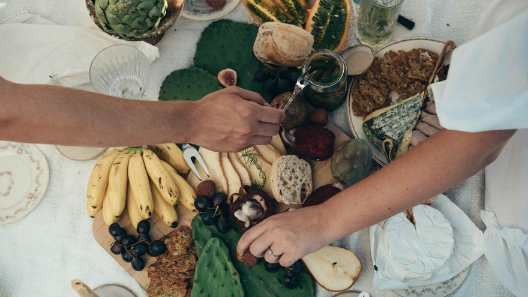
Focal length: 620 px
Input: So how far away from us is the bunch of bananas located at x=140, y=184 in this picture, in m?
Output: 0.952 metres
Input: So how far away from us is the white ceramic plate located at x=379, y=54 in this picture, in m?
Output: 0.975 metres
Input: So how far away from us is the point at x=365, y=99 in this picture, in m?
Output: 0.958 metres
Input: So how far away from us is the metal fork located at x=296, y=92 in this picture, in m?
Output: 0.922 metres
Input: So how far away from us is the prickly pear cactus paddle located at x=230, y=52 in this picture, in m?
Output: 1.017 metres
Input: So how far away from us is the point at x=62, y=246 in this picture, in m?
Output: 1.011 metres
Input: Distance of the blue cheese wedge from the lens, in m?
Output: 0.931 metres
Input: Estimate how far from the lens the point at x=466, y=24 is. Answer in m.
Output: 0.996 metres
